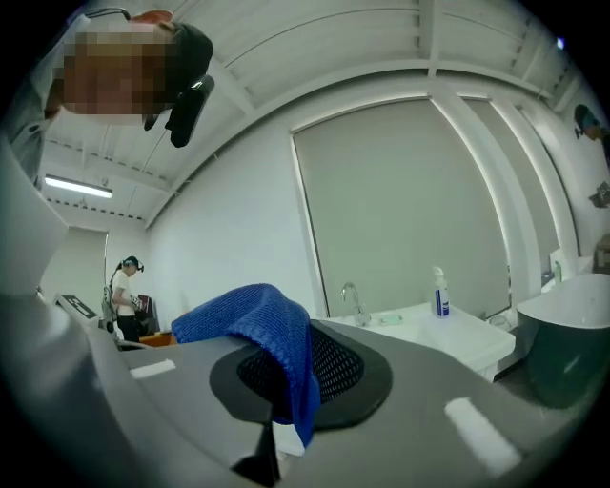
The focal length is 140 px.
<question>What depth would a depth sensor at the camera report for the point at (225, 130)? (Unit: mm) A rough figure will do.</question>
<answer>1226 millimeters</answer>
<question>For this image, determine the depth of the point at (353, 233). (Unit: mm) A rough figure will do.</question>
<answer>985 millimeters</answer>
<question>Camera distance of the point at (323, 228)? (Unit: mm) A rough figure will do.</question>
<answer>1071 millimeters</answer>
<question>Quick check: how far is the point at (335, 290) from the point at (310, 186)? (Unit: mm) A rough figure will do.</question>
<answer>849 millimeters</answer>
